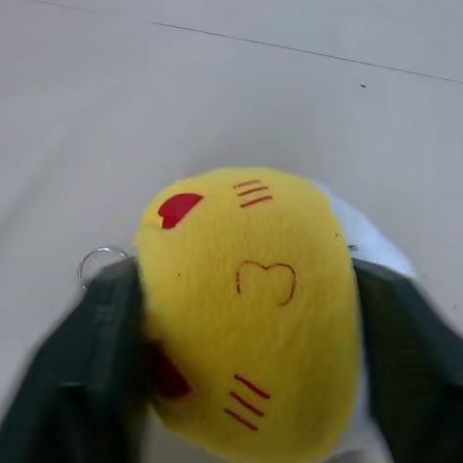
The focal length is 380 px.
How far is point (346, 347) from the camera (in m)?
0.074
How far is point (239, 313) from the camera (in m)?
0.073
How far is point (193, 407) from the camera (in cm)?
7.6
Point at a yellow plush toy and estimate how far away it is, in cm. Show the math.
Pixel: (246, 269)
Opposite edges: (148, 328), (356, 305)
Apparent size = √((356 − 148)² + (328 − 305)²) = 209 px
Real size ≈ 4.3 cm
Distance from the camera = focal length × real size / apparent size = 380 × 4.3 / 209 = 7.8 cm
